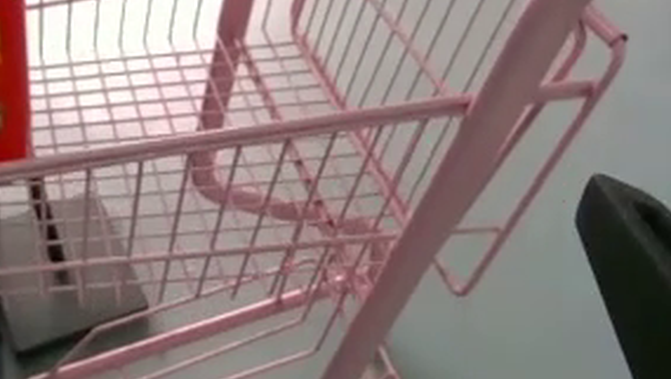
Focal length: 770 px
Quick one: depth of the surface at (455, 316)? 1.279 m
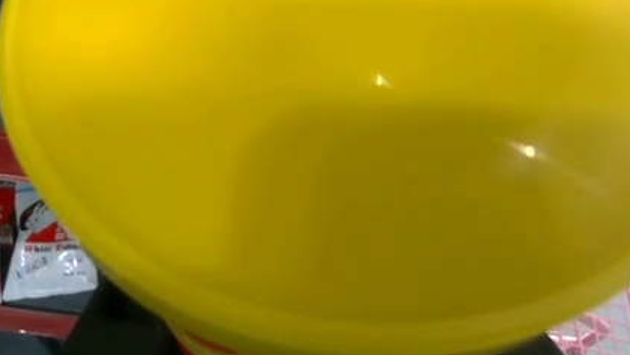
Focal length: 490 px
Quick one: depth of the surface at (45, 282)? 0.652 m
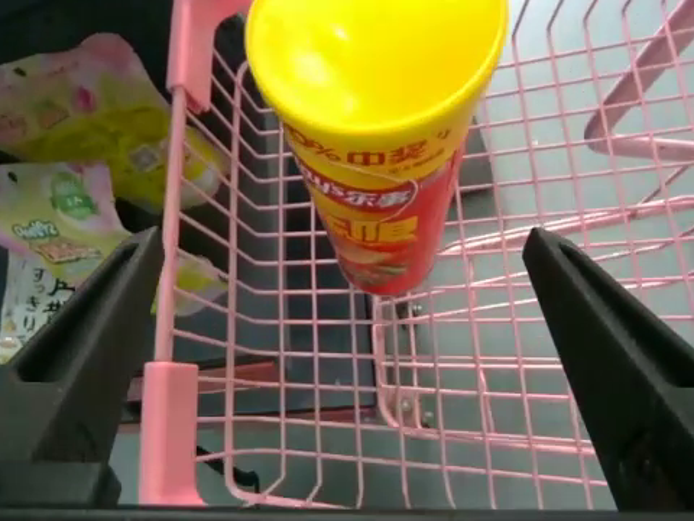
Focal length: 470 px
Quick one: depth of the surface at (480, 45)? 0.122 m
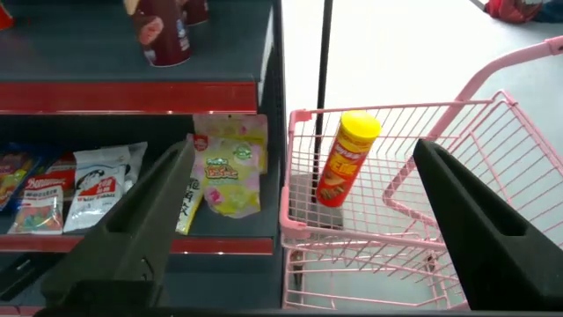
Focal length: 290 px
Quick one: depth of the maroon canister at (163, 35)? 0.357 m
